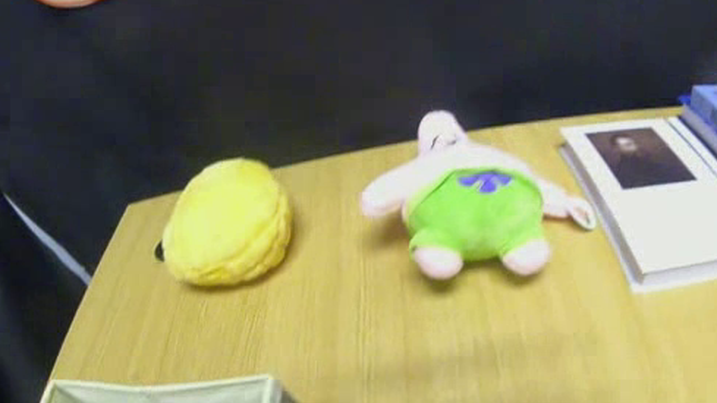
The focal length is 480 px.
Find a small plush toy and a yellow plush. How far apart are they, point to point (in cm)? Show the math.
Small plush toy: at (464, 189), depth ≈ 41.7 cm
Yellow plush: at (229, 223), depth ≈ 51.2 cm
Offset across the image ≈ 22.8 cm
Depth offset = 51.2 − 41.7 = 9.5 cm
Straight-line distance = √(offset across the image² + depth offset²) = √(22.8² + 9.5²) = 24.7 cm
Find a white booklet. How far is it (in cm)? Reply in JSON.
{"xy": [685, 230], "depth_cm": 37.2}
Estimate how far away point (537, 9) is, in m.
0.50
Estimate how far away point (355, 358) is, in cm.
45.3
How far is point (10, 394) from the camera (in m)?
0.81
